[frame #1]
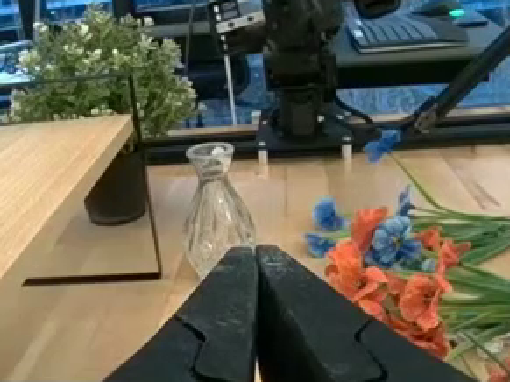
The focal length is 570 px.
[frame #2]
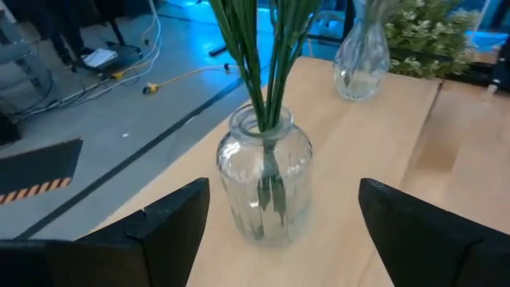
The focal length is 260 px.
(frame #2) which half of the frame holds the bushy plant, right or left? right
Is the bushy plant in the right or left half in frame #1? left
